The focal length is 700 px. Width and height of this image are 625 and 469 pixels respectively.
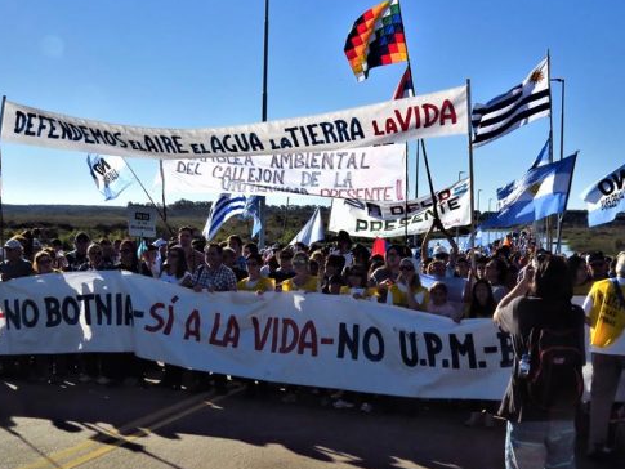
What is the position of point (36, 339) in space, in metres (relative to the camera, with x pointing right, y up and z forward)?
(-3.40, -1.30, 8.48)

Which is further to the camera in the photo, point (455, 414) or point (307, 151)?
point (307, 151)

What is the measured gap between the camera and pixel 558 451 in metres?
3.88

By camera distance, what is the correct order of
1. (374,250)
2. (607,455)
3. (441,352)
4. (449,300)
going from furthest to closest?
(374,250) → (449,300) → (441,352) → (607,455)

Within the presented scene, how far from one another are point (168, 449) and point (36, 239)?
918cm

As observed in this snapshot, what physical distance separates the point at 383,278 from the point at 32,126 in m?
5.03

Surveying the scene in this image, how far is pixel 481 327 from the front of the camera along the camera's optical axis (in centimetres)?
705

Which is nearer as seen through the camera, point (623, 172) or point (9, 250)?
point (9, 250)

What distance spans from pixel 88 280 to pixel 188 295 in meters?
1.33

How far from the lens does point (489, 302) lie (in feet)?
23.9

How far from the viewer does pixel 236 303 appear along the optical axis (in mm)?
8003

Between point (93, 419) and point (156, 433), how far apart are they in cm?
83

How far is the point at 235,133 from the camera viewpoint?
9127 mm

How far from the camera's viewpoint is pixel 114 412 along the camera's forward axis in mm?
6963

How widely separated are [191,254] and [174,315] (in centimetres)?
191

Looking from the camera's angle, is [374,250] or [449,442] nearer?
[449,442]

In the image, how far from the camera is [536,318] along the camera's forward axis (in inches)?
150

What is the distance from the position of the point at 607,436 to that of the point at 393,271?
143 inches

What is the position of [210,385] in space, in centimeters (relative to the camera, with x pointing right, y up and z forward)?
(-120, -178, 815)

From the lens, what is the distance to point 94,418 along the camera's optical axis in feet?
22.2

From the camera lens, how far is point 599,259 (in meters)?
7.80

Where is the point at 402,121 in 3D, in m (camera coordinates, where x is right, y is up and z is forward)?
(1.02, 1.28, 7.93)

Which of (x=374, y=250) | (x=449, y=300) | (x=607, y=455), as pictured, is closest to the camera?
(x=607, y=455)
